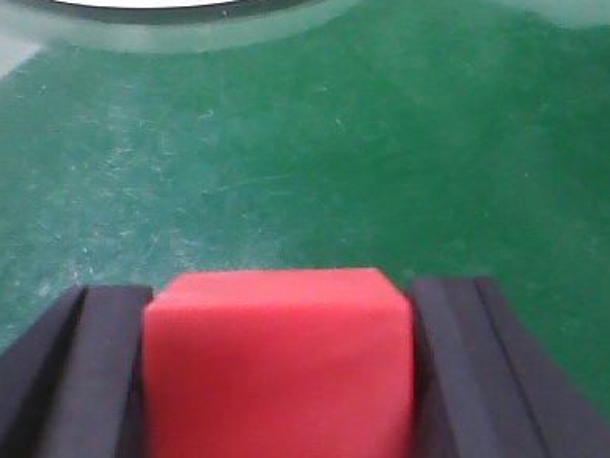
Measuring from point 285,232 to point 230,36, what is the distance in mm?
226

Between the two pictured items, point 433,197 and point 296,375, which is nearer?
point 296,375

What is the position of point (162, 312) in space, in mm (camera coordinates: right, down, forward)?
(-18, 11, 101)

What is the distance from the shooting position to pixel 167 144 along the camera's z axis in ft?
1.82

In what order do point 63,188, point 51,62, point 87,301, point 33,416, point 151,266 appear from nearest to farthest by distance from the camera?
1. point 33,416
2. point 87,301
3. point 151,266
4. point 63,188
5. point 51,62

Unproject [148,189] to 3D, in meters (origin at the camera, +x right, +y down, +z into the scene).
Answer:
(-0.106, -0.026, 0.523)

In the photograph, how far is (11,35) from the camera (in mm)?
648

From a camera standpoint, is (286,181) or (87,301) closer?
(87,301)

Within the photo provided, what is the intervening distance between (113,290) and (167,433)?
21 millimetres

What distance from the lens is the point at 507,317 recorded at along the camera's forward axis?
4.29 inches

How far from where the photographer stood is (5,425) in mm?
84

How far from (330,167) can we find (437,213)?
81mm

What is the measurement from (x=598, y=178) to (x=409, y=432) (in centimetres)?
45.5

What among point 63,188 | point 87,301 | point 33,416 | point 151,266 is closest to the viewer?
point 33,416

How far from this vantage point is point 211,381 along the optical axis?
0.10 meters

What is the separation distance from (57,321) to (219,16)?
1.949 feet

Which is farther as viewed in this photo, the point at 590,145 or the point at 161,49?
the point at 161,49

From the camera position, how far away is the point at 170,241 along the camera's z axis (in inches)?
19.40

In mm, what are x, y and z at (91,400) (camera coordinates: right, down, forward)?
(-25, 20, 93)

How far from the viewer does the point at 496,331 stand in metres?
0.11

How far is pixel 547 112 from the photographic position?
1.870 feet

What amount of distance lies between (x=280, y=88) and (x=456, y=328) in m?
0.51

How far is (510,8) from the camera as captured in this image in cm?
66.3
